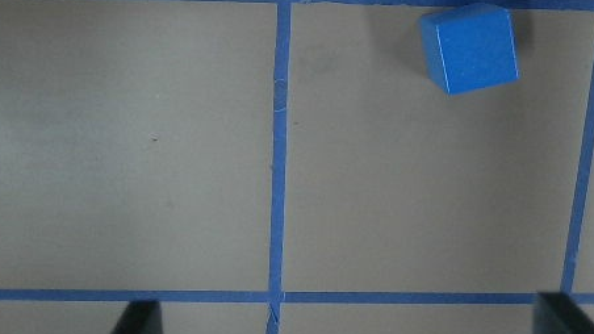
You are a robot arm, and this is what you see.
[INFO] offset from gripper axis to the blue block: 9.8 cm to the right, then 6.3 cm up
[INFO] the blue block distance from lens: 39.6 cm
